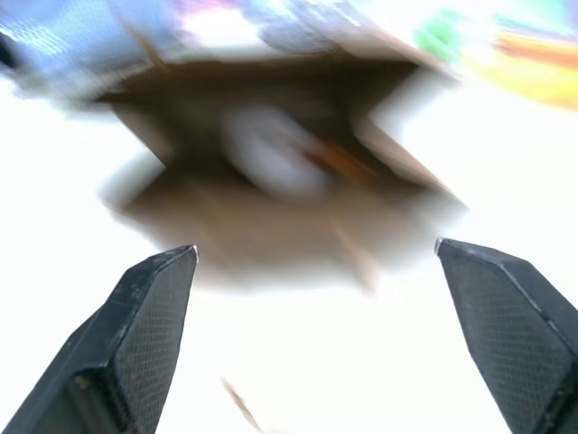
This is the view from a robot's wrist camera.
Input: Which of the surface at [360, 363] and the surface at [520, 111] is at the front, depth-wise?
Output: The surface at [360, 363]
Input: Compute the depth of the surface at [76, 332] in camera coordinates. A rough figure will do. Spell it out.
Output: Six centimetres
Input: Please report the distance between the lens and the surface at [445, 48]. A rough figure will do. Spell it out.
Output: Forty-seven centimetres
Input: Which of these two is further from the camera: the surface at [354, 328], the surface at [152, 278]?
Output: The surface at [354, 328]
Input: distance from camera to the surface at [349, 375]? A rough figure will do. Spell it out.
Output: Nineteen centimetres
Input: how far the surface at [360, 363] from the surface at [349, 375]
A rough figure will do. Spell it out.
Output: One centimetre
